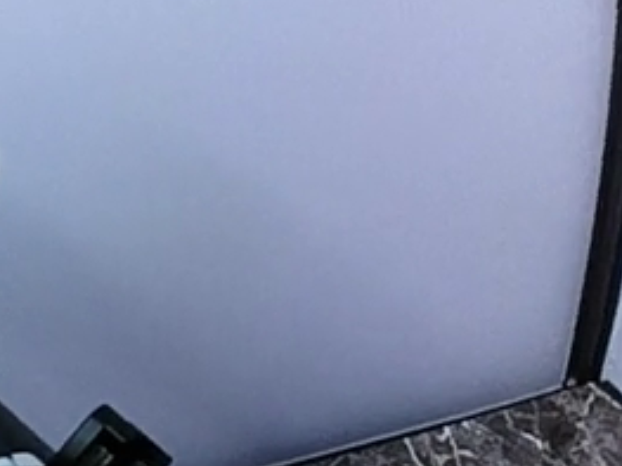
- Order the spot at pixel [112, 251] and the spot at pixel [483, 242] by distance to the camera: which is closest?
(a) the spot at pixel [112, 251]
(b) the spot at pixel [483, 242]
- (a) the spot at pixel [112, 251]
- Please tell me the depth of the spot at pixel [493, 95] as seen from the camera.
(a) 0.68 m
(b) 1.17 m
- (a) 0.68 m
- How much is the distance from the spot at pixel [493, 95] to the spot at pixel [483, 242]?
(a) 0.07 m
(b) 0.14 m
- (b) 0.14 m
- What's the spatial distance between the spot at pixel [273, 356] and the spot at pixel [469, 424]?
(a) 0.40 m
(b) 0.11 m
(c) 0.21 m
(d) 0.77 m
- (c) 0.21 m
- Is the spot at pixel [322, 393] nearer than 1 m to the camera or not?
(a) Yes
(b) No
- (a) Yes
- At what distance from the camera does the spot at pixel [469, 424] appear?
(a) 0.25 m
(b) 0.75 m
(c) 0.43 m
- (b) 0.75 m
